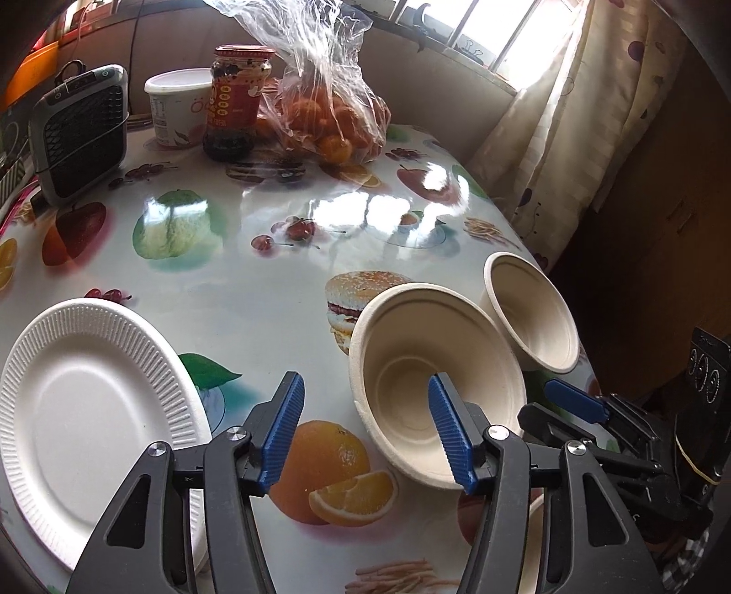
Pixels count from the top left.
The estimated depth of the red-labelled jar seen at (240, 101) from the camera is twenty-one centimetres.
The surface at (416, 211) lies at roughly thirty-two centimetres from the camera.
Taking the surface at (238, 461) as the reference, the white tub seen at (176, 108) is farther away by fourteen centimetres.
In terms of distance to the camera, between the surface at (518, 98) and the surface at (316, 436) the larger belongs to the surface at (518, 98).
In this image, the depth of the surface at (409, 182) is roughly thirty-six centimetres.
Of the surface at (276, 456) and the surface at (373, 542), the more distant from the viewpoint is the surface at (373, 542).
